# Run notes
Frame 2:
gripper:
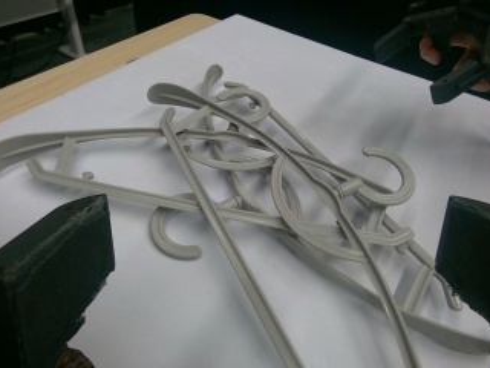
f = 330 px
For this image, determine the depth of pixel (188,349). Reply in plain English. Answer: The distance from the camera to pixel (188,349) is 22.7 centimetres.
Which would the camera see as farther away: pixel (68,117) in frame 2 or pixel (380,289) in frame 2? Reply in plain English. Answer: For pixel (68,117) in frame 2 versus pixel (380,289) in frame 2, the deeper object is pixel (68,117) in frame 2.
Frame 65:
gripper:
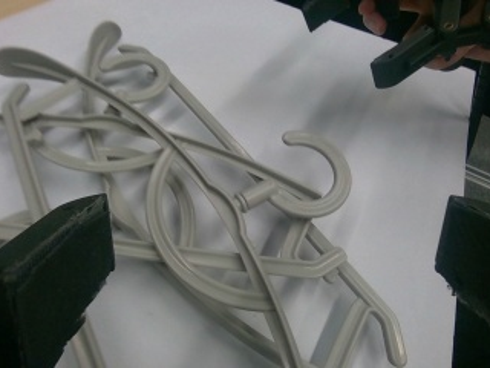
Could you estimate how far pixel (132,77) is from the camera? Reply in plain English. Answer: In this image, the depth of pixel (132,77) is roughly 33.7 centimetres.
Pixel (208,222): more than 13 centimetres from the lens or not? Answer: yes
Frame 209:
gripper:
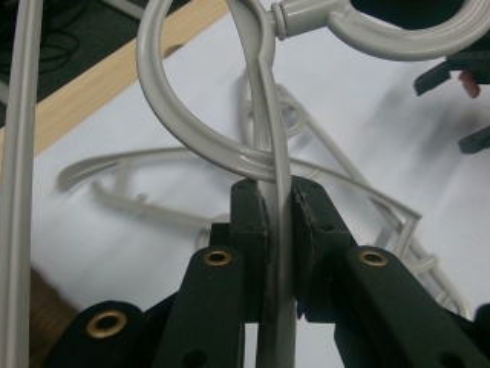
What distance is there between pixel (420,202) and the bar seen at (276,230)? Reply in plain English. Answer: The 3D distance between pixel (420,202) and the bar seen at (276,230) comes to 33.4 centimetres.
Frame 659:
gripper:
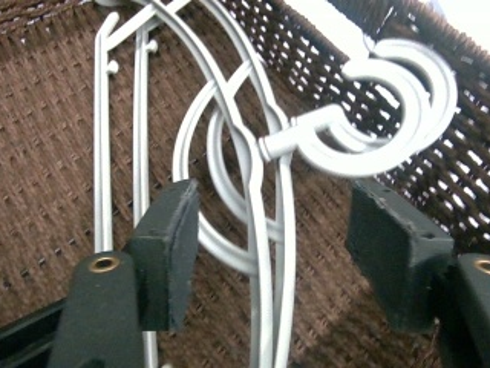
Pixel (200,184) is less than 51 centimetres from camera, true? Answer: yes
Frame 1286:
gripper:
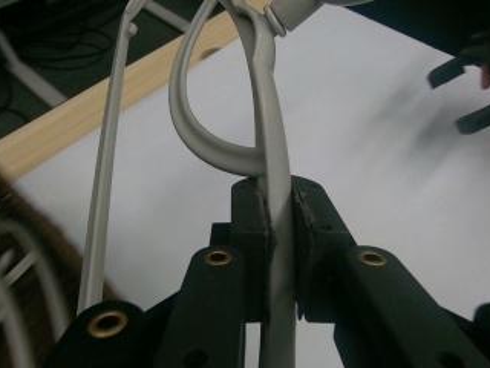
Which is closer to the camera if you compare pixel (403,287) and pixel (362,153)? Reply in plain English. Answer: Measured from the camera, the closer of pixel (403,287) and pixel (362,153) is pixel (403,287).
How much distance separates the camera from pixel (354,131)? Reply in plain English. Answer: The distance from the camera to pixel (354,131) is 44.5 centimetres.
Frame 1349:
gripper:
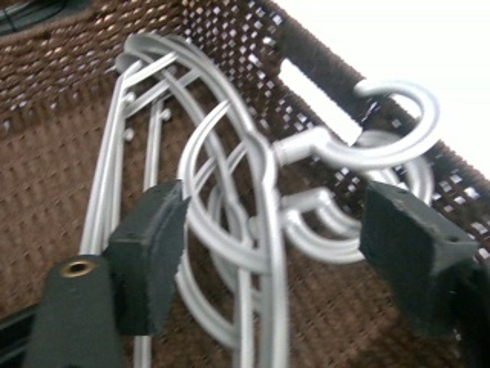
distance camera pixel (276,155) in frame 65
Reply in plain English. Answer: From where the picture was taken, pixel (276,155) in frame 65 is about 29.5 centimetres away.
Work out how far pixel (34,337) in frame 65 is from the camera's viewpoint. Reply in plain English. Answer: Pixel (34,337) in frame 65 has a depth from the camera of 5.9 centimetres.
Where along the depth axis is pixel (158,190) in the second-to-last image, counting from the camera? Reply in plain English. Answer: The distance from the camera to pixel (158,190) in the second-to-last image is 38.2 centimetres.
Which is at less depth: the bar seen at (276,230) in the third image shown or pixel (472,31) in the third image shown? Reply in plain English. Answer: In the comparison between the bar seen at (276,230) in the third image shown and pixel (472,31) in the third image shown, the closer to the camera is the bar seen at (276,230) in the third image shown.
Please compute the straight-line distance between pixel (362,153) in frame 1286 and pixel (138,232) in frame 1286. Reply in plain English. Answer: Between pixel (362,153) in frame 1286 and pixel (138,232) in frame 1286, the distance is 28.6 centimetres.
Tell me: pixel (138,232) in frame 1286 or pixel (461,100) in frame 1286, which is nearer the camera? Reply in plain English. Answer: Between pixel (138,232) in frame 1286 and pixel (461,100) in frame 1286, the one more in the foreground is pixel (138,232) in frame 1286.
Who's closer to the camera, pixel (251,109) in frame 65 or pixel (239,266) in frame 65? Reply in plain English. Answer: Depth-wise, of pixel (251,109) in frame 65 and pixel (239,266) in frame 65, the nearer is pixel (239,266) in frame 65.
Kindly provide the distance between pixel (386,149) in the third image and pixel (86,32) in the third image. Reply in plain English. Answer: Pixel (386,149) in the third image and pixel (86,32) in the third image sit about 169.3 centimetres from each other.
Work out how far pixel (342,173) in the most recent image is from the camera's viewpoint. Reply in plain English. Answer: From where the picture was taken, pixel (342,173) in the most recent image is about 24.7 centimetres away.
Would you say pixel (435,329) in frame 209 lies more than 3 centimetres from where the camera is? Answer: yes
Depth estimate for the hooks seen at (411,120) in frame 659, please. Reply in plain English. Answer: Looking through the camera, the hooks seen at (411,120) in frame 659 is about 15.7 centimetres away.
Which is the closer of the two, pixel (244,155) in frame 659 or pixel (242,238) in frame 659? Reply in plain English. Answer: Between pixel (244,155) in frame 659 and pixel (242,238) in frame 659, the lens is nearest to pixel (244,155) in frame 659.
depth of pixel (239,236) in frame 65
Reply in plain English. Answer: The depth of pixel (239,236) in frame 65 is 19.4 centimetres.
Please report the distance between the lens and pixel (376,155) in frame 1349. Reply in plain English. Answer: Measured from the camera, pixel (376,155) in frame 1349 is 17.6 centimetres away.
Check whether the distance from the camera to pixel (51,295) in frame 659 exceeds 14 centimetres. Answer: yes
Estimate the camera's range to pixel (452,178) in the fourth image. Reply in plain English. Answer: From the lens, pixel (452,178) in the fourth image is about 20.0 centimetres away.
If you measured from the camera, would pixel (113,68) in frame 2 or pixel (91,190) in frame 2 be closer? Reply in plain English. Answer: The nearer to the camera, of pixel (113,68) in frame 2 and pixel (91,190) in frame 2, is pixel (91,190) in frame 2.
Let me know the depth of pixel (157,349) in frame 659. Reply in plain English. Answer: By my estimate, pixel (157,349) in frame 659 is 19.6 centimetres from the camera.
